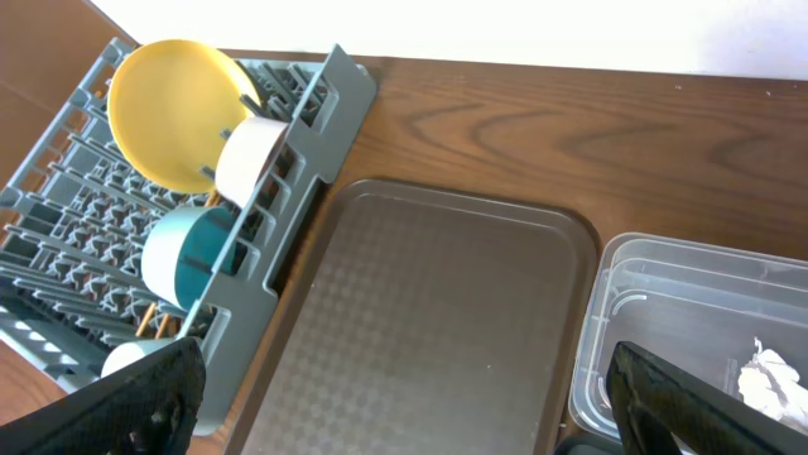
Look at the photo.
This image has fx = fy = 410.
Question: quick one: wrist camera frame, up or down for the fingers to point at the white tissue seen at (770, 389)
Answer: Down

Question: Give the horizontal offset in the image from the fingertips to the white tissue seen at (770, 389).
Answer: Right by 261 mm

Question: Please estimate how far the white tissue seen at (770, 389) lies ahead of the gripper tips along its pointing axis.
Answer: Approx. 143 mm

